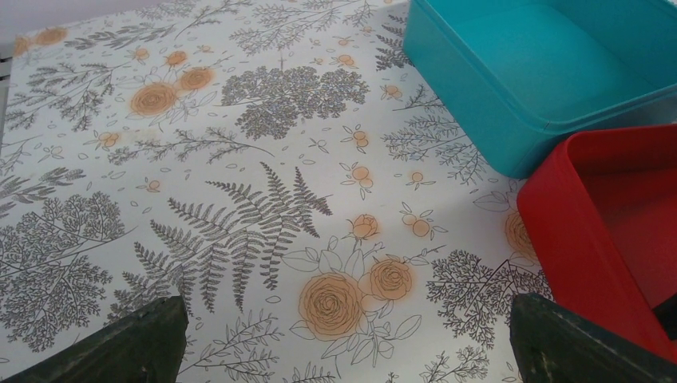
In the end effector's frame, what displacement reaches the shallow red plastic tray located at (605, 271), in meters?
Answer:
0.132 to the right / 0.039 down / 0.070 forward
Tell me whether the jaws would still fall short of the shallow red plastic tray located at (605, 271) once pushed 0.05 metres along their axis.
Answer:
yes
